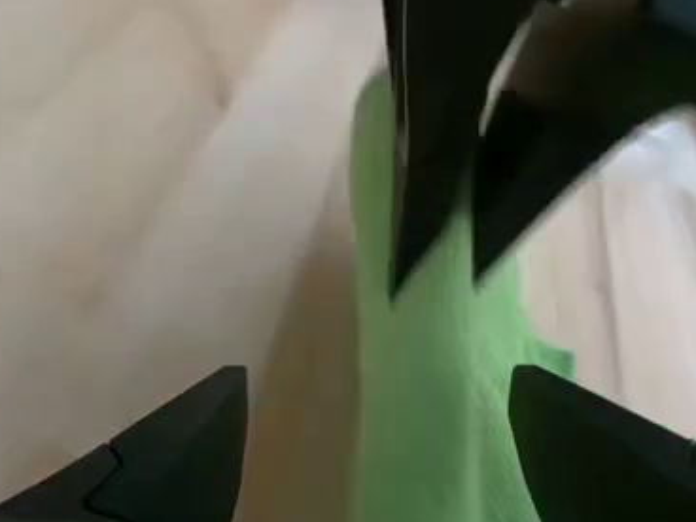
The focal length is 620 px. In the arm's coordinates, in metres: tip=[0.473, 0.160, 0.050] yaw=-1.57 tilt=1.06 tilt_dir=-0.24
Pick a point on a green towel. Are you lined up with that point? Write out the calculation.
Green towel: pixel (430, 390)
Going straight down, the gripper lands at: (277, 490)
Offset right in the image ≈ 0.015 m
Offset up in the image ≈ 0.007 m
Image right, in the arm's axes = (cos(yaw), sin(yaw)) = (cos(-1.57), sin(-1.57)) = (0.001, -1.000)
Image up, in the arm's axes = (-sin(yaw), cos(yaw)) = (1.000, 0.001)
Move = offset right × image right + offset up × image up = 0.015 × (0.001, -1.000) + 0.007 × (1.000, 0.001) = (0.007, -0.015) m
New position = tip + move = (0.473, 0.160) + (0.007, -0.015) = (0.480, 0.145) m
Distance to move = √(0.007² + (-0.015)²) = 0.017 m
Lined up (within 0.02 m)? 0.017 < 0.02, so yes
